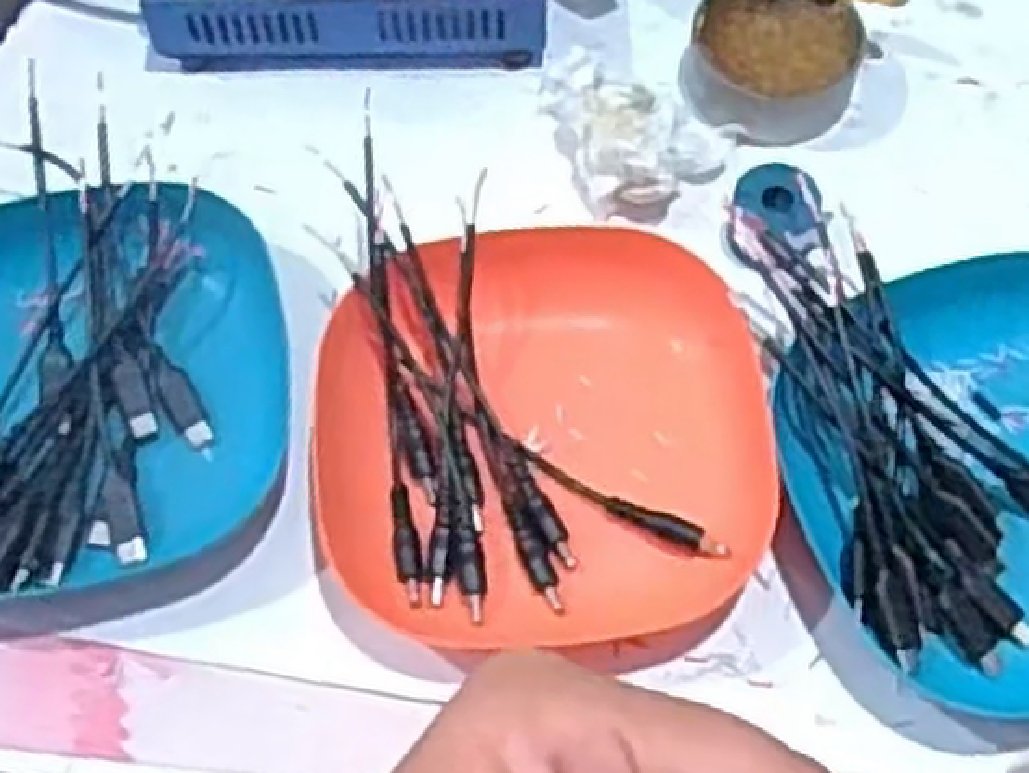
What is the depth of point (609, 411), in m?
0.43
